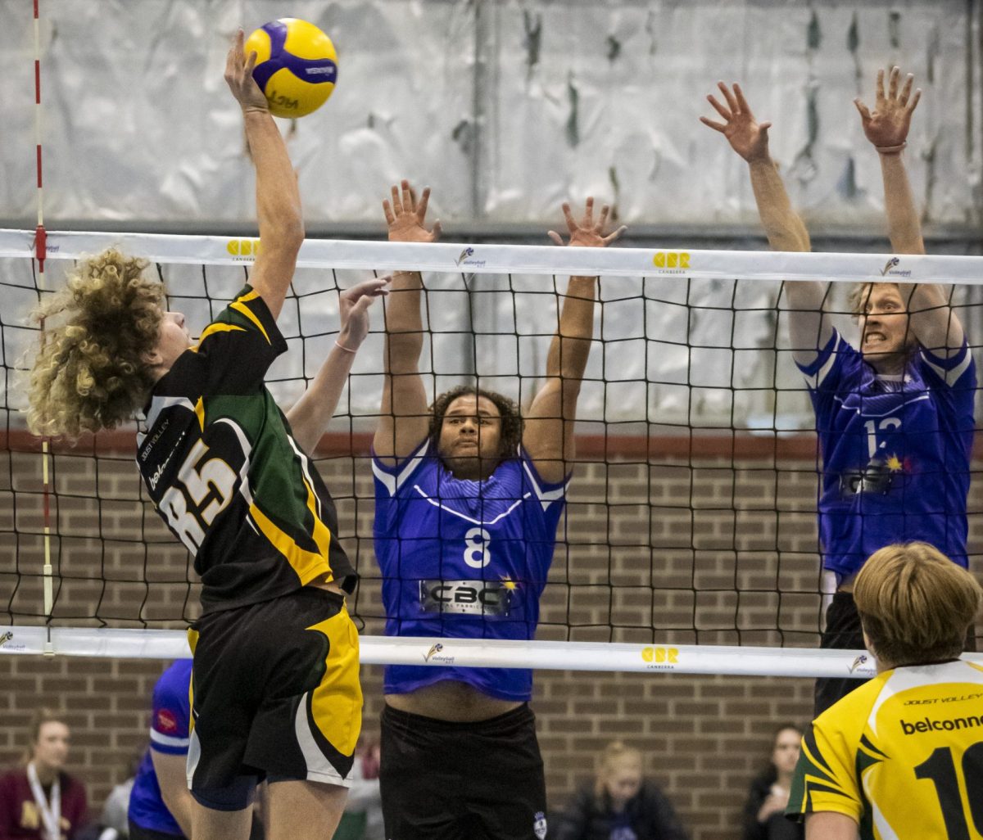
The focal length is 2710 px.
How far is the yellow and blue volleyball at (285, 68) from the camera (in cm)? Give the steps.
Edges: (291, 17), (291, 119)
Physical size ≈ 28.4 cm
Size in pixels = 119 − 17 = 102 px
Distance from the camera = focal length × physical size / size in pixels = 2710 × 28.4 / 102 = 754.5 cm
